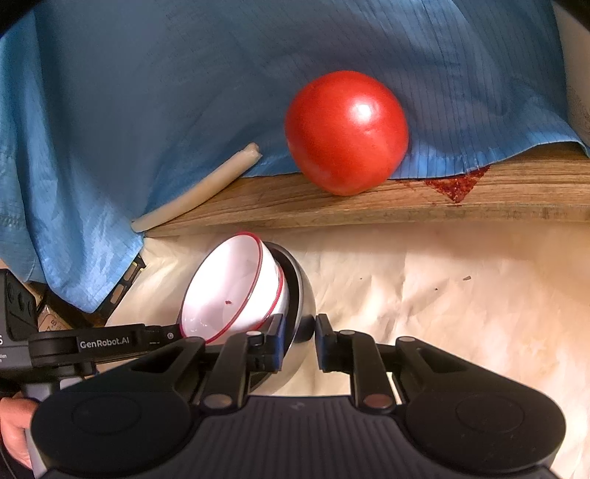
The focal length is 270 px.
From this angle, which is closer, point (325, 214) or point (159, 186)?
point (325, 214)

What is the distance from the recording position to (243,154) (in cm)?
23.9

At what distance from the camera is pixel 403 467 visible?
0.034m

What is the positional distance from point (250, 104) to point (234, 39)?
0.225ft

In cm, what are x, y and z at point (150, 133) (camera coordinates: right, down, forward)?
(-16.6, -13.4, 24.7)

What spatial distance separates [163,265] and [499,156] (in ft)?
1.408

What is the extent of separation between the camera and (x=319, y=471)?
0.115ft

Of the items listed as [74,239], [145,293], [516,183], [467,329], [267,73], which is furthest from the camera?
[145,293]

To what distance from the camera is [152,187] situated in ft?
1.027

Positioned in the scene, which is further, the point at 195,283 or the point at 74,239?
the point at 74,239

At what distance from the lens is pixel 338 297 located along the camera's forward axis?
203 millimetres

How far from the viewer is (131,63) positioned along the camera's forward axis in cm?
17.6

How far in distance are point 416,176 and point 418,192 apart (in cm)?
1.1

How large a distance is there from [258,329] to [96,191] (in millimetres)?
333

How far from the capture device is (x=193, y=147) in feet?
0.878

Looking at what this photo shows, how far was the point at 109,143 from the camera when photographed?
25.2 cm

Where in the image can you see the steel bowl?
(301,295)

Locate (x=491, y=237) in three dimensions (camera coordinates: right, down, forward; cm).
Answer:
(13.0, -1.1, 15.0)
